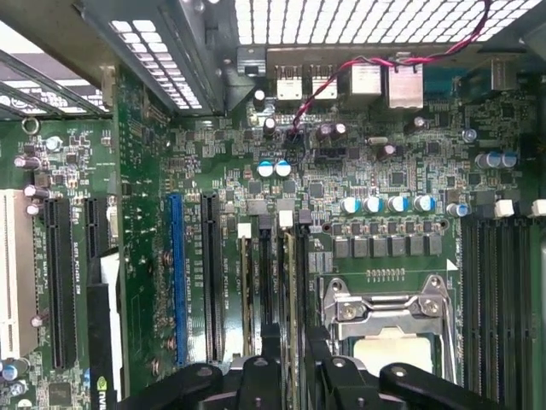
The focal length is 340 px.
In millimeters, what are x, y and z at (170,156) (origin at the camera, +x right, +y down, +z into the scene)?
(-55, -29, 184)

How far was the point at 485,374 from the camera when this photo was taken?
0.620 feet

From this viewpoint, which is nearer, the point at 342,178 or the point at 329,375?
the point at 329,375

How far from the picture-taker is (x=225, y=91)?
180 millimetres

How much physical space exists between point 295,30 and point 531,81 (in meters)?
0.149

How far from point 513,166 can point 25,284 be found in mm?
273

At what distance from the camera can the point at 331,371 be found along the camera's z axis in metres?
0.105

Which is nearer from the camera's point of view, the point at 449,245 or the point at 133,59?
the point at 133,59

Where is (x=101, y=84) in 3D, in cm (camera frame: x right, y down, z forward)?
(-6.6, -4.8, 12.9)

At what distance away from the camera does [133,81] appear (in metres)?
0.125

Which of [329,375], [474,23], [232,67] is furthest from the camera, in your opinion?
[232,67]

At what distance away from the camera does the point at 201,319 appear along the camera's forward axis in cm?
18.6

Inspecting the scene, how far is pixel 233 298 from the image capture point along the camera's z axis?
186mm

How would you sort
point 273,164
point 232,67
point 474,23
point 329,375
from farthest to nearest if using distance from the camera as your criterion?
1. point 273,164
2. point 232,67
3. point 474,23
4. point 329,375

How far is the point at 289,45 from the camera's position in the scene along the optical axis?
0.489 feet

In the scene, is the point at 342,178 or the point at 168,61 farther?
the point at 342,178

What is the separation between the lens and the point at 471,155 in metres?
0.190

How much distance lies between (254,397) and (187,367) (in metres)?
0.027

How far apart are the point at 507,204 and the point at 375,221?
6.6cm

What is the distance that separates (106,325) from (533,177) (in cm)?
22.8

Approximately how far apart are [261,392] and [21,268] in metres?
0.151

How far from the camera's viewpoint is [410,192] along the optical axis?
0.618ft

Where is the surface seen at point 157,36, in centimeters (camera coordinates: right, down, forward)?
(-3.3, -5.0, 9.7)
